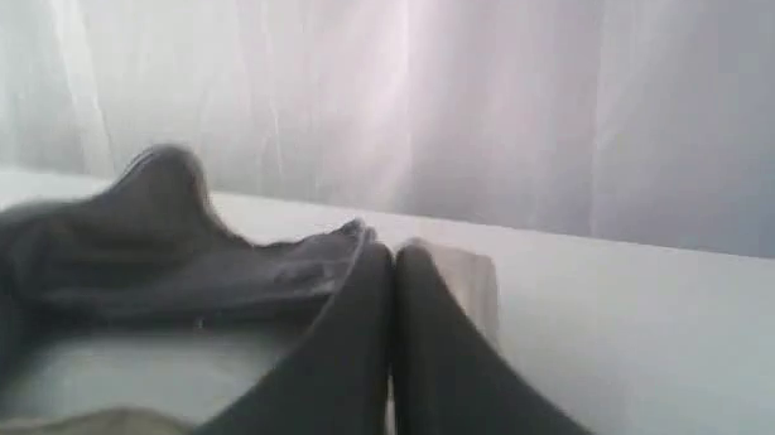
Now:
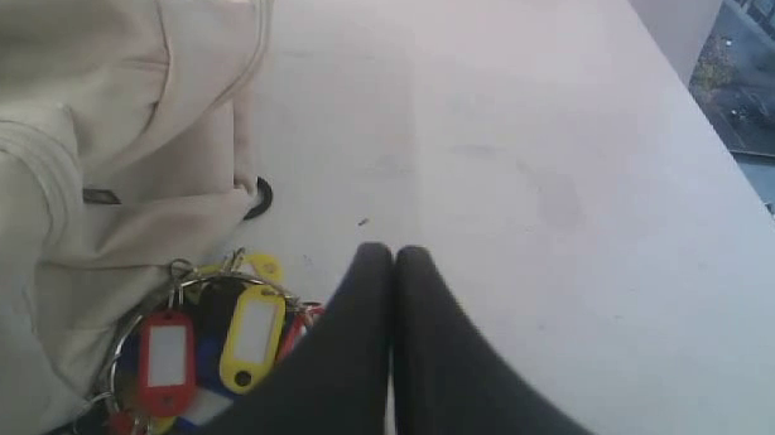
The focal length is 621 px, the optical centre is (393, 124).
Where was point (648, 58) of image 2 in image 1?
out of view
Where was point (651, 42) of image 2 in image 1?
out of view
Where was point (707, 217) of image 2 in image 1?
out of view
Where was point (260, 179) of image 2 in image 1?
out of view
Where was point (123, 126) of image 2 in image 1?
out of view
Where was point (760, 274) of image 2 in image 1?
out of view
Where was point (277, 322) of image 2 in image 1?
out of view
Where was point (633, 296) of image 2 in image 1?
out of view
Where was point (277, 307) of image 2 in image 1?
out of view
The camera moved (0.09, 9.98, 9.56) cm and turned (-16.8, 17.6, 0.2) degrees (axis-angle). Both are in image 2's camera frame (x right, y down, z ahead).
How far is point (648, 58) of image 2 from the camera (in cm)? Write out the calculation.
Same point in image 1: out of view, so can't triangulate
Depth ≈ 55.4 cm
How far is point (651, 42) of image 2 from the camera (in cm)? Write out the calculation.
Same point in image 1: out of view, so can't triangulate
Depth ≈ 58.4 cm
